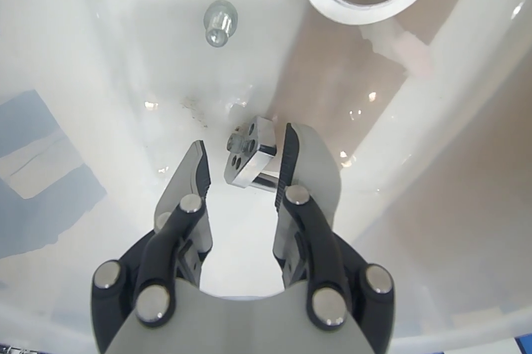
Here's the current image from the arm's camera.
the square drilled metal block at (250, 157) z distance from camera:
11.6 cm
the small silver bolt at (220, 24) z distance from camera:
8.9 cm
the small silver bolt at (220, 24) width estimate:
1.3 cm
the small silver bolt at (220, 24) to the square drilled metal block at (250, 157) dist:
6.0 cm
